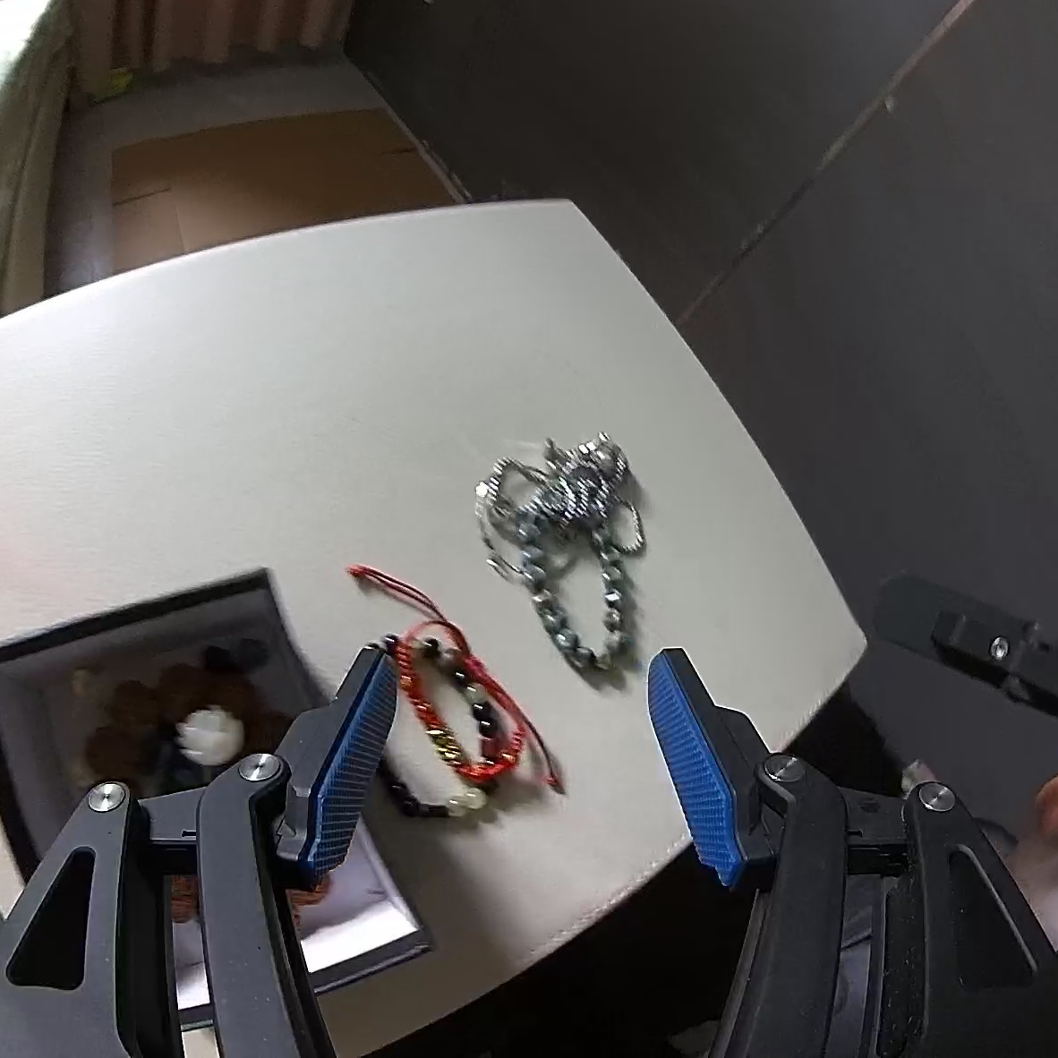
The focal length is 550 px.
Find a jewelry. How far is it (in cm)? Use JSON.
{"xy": [571, 502], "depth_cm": 24.4}
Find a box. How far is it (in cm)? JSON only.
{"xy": [64, 704], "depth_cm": 12.5}
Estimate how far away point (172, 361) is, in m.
0.21
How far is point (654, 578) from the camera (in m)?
0.25
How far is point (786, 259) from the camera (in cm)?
55.3
